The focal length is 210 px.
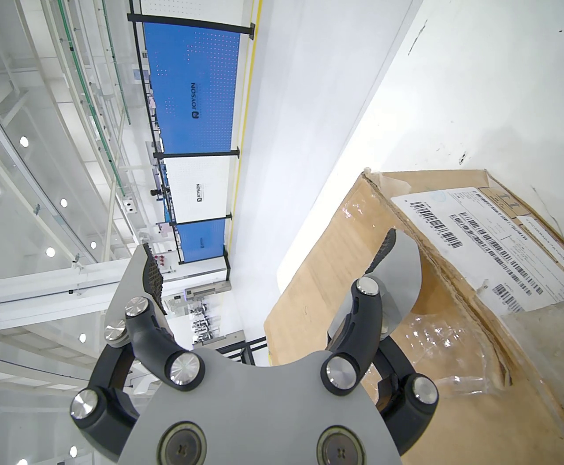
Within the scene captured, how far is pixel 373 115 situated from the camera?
0.923 ft

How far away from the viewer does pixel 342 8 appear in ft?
3.48

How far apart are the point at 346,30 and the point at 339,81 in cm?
25.2

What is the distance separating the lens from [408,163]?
0.25 m

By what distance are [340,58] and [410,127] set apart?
127.1cm

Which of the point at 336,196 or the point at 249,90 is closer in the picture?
the point at 336,196

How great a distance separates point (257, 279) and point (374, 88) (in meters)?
2.79

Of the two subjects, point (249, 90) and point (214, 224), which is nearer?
point (249, 90)

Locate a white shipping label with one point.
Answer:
[484,238]

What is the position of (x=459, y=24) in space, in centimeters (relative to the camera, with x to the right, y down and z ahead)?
(18.2, -19.6, 17.1)

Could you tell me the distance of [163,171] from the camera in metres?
2.97

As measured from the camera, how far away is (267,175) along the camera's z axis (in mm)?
2342

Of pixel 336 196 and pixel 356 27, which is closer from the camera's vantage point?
pixel 336 196

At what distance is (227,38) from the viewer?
6.737ft

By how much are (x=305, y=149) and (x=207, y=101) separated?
159.3 centimetres

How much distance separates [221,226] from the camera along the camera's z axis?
4339 mm

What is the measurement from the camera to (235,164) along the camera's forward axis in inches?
129.57

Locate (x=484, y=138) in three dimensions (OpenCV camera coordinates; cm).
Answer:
(19.8, -8.4, 17.7)
